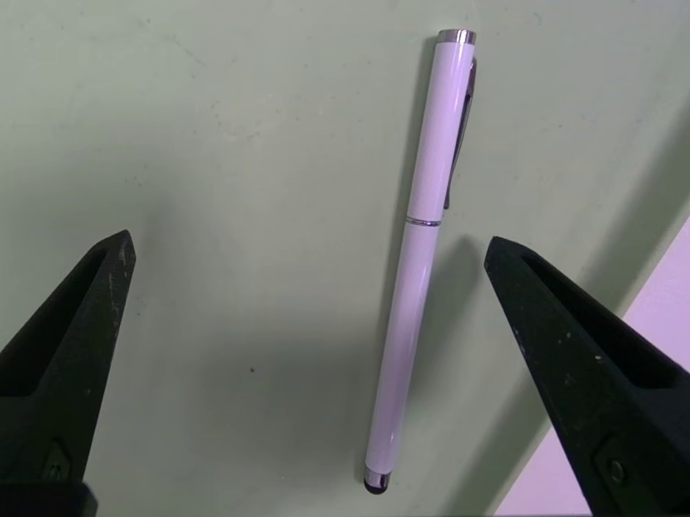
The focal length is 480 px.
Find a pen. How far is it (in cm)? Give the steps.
Position in the image: (423, 251)
Edge pixels: (380, 493), (460, 30)
Apparent span = sqrt((460 - 380)**2 + (493 - 30)**2) = 470 px
True span ~ 13.5 cm
Depth = focal length * true span / apparent span = 480 * 13.5 / 470 = 13.8 cm
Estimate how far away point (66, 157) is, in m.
0.13
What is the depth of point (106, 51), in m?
0.12
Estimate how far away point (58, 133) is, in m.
0.13
